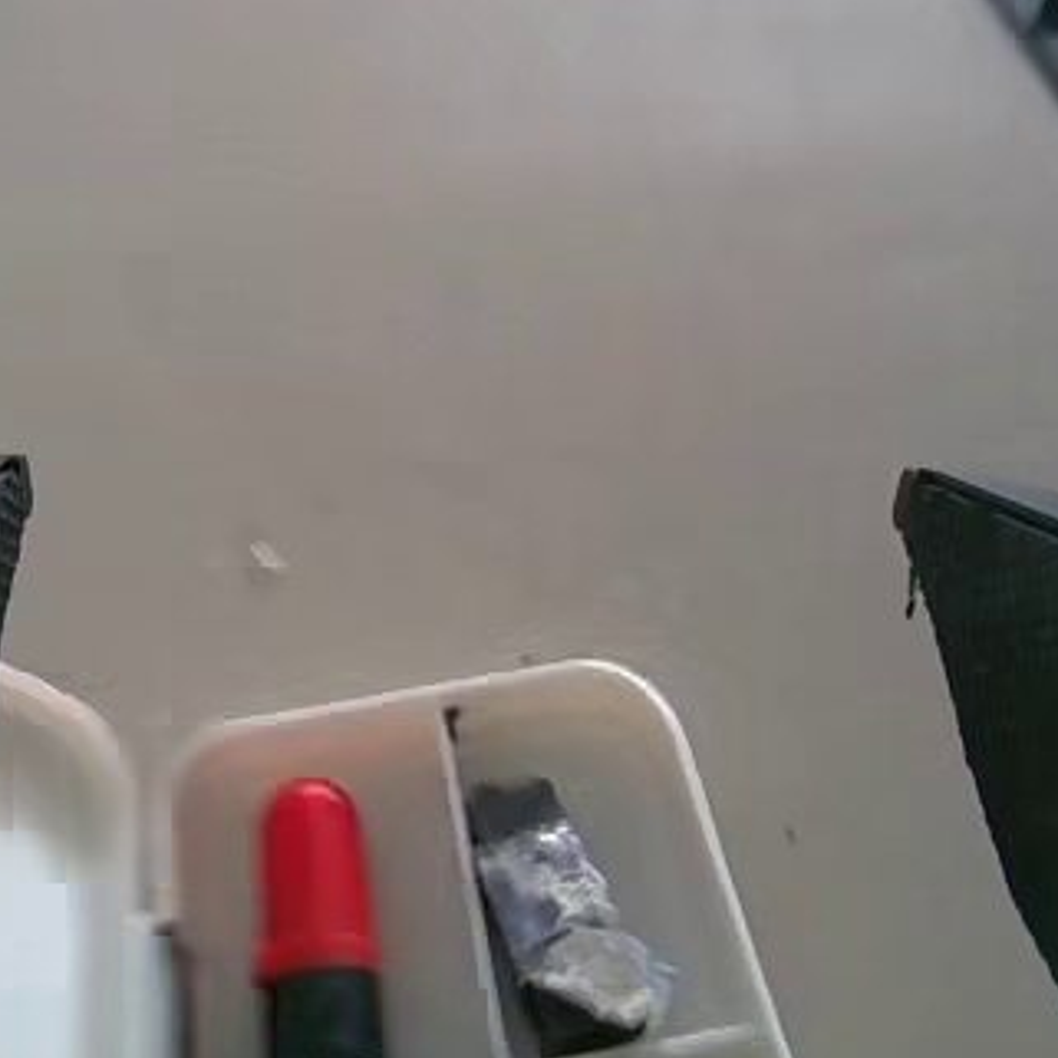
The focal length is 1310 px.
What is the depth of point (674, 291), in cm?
30.9
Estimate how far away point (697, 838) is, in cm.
21.4
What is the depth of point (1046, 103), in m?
0.34
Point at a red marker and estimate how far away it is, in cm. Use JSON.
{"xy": [308, 940], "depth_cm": 20.5}
